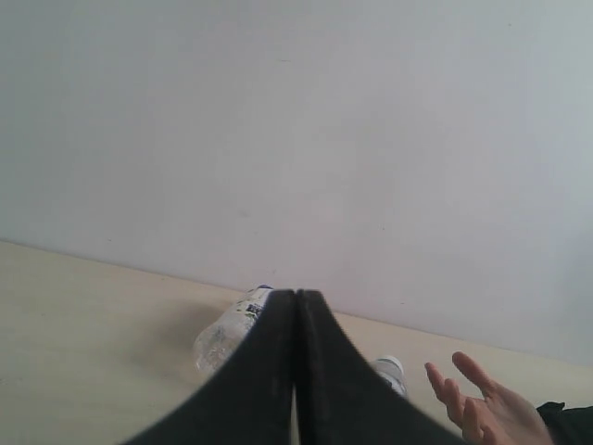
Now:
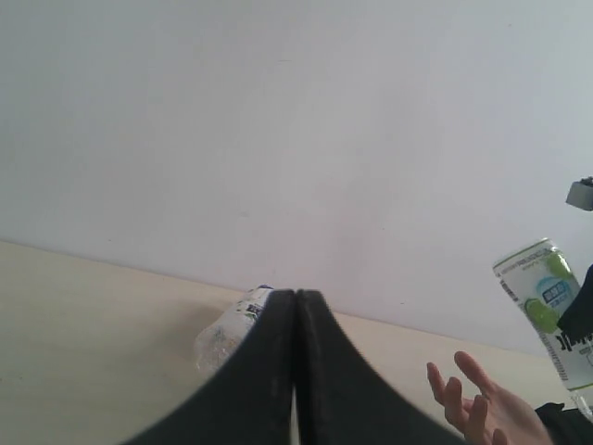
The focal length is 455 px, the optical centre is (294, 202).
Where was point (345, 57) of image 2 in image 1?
[345, 56]
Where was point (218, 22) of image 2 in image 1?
[217, 21]
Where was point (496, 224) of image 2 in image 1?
[496, 224]
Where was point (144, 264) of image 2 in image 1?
[143, 264]
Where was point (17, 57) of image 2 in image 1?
[15, 56]
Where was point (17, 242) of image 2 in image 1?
[16, 242]
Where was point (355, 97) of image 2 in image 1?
[355, 96]
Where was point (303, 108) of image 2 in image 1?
[303, 107]
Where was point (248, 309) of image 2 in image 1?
[248, 309]
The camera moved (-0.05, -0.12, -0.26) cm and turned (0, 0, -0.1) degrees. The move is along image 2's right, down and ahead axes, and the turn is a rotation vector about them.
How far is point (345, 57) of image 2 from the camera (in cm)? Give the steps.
Match in image 1: (345, 56)
Lens distortion: small
Without the rotation = (345, 56) rotated by (0, 0, 0.1) degrees = (345, 56)
Disparity in y = 56 − 57 = -1 px, too small to triangulate
Estimated depth ≈ 65.7 cm
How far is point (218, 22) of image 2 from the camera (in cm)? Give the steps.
Match in image 1: (217, 21)
Lens distortion: small
Without the rotation = (217, 21) rotated by (0, 0, 0.1) degrees = (217, 21)
Disparity in x = 217 − 218 = -1 px, too small to triangulate
Estimated depth ≈ 60.8 cm
